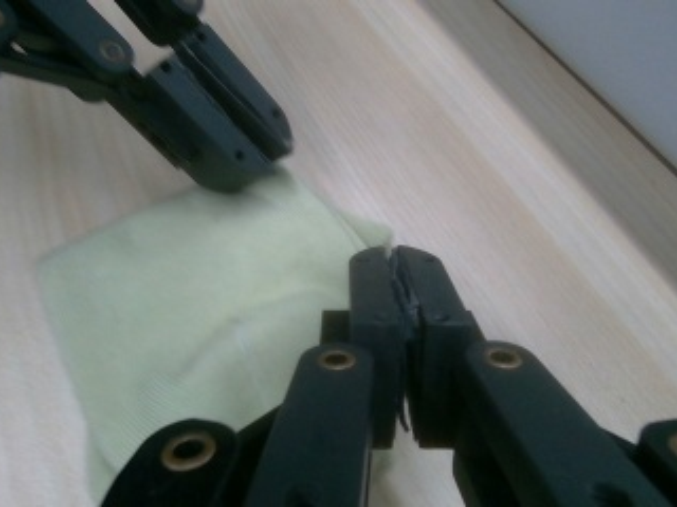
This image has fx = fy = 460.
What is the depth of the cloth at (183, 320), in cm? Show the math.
Actual size ≈ 10.0 cm
Opposite edges: (73, 378), (372, 224)
Size in pixels = √((372 - 73)² + (378 - 224)²) = 336 px
Distance from the camera = focal length · actual size / size in pixels = 460 · 10.0 / 336 = 13.7 cm
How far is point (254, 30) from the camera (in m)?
0.199
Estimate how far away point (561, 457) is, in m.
0.050
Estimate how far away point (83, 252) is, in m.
0.149
